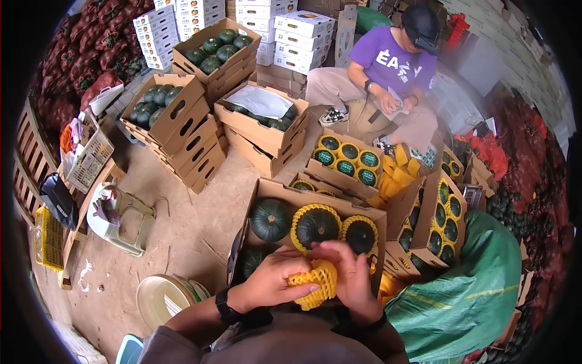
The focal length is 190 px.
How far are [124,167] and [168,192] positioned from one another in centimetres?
45.5

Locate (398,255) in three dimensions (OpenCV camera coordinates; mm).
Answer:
(368, 276, 563)

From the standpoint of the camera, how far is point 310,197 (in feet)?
1.447

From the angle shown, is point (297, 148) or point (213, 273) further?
point (297, 148)

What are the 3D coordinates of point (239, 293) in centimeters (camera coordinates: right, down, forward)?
(-8.8, 17.3, 23.3)

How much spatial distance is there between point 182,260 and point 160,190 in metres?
0.402

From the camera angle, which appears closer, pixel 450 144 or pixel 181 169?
pixel 181 169

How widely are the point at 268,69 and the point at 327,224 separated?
1156 millimetres

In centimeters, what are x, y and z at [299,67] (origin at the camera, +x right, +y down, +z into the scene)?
(1.7, -69.2, 101.5)

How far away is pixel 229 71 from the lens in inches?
26.34

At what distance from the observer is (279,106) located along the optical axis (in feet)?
2.464

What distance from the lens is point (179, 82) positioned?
1.734 feet

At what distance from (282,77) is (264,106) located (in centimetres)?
59.4

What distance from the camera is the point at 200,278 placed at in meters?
0.646

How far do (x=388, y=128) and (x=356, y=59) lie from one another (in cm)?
57.9

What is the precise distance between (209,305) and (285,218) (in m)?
0.251

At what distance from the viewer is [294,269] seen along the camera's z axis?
227 millimetres

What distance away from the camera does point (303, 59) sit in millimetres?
965

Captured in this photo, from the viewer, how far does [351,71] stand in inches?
31.56

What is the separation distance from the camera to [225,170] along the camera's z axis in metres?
0.931

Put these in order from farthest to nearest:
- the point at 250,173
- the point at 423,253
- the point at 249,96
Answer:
the point at 250,173 > the point at 249,96 > the point at 423,253

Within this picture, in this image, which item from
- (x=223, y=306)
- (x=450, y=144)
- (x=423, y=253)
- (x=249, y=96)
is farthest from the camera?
(x=450, y=144)

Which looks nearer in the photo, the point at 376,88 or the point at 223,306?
the point at 223,306
